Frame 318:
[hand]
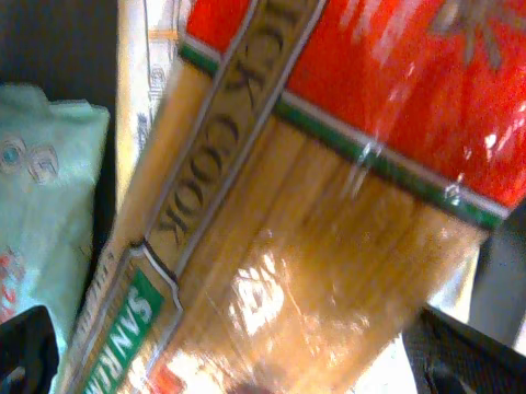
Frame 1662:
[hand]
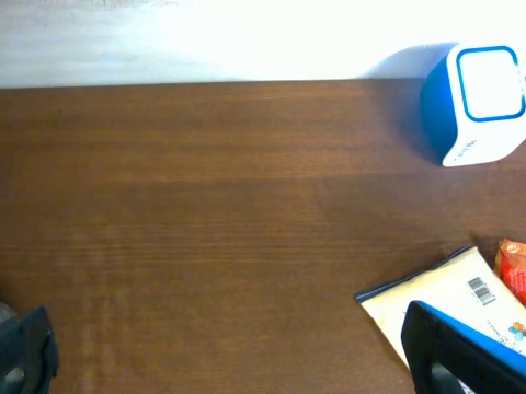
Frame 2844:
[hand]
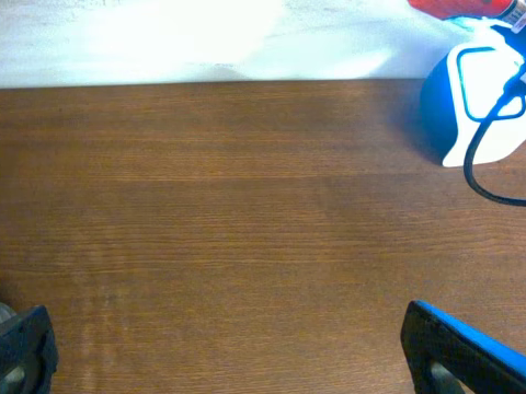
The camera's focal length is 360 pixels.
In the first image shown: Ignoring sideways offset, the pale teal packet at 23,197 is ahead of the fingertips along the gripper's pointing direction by 5.1 cm.
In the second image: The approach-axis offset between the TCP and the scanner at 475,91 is 33.6 cm.
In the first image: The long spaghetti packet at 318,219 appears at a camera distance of 7.1 cm.
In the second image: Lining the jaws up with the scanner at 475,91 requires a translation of 27.3 cm to the right and 0.6 cm up.
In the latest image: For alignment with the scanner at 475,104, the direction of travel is right.
